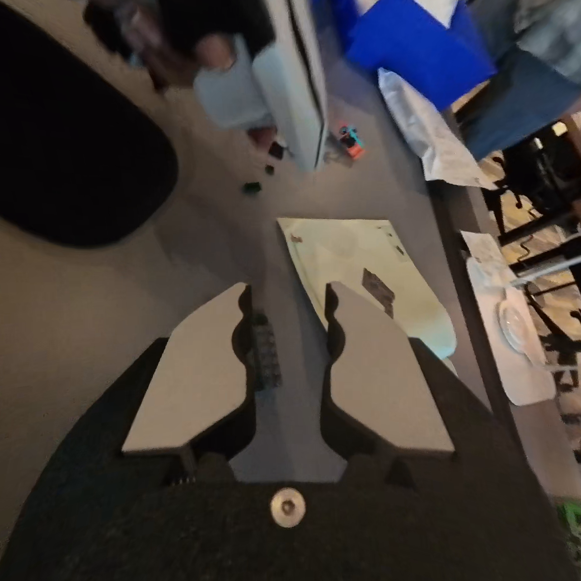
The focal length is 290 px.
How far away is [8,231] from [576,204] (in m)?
1.870

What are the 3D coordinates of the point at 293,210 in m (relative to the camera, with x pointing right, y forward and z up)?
(0.003, 0.306, 0.082)

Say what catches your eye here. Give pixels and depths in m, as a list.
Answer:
- dark studded lego plate (265,355): 0.217 m
- worktop (55,333): 0.168 m
- small orange-and-teal built model (352,143): 0.384 m
- booklet (361,258): 0.325 m

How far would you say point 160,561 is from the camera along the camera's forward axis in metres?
0.041

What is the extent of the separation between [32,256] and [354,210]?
1.014 feet

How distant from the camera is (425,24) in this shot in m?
0.453

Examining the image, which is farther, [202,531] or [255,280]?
[255,280]

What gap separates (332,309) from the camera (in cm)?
11.6

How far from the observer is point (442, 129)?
53.5cm

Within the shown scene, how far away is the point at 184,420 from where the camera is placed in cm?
6.6

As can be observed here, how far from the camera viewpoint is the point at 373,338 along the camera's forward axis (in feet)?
0.304

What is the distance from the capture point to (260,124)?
0.602ft

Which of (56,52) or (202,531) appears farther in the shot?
(56,52)

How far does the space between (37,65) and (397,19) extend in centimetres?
47.1

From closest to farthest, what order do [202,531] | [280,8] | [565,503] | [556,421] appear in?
[202,531]
[280,8]
[565,503]
[556,421]

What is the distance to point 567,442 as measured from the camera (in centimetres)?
43.2

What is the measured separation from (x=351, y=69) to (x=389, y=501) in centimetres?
59.2

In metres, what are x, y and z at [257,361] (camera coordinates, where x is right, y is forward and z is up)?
(-0.025, 0.216, -0.055)
